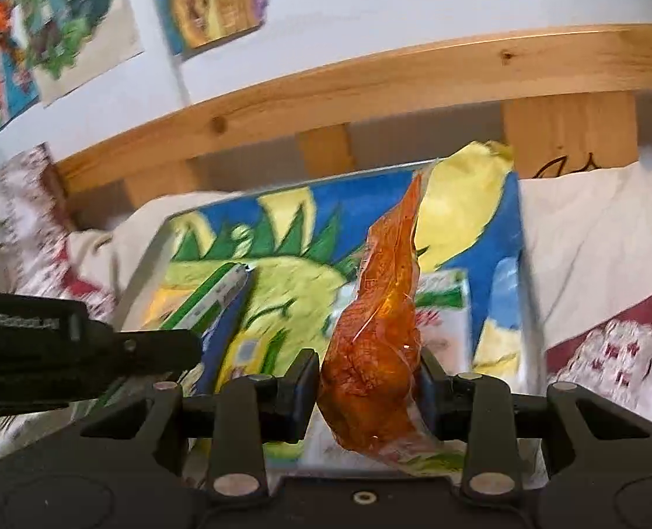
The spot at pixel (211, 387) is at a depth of two hundred ninety-three millimetres.
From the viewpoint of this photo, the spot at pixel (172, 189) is four hundred eighty-six millimetres away.
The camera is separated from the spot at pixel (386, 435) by one hundred twenty-four millimetres.
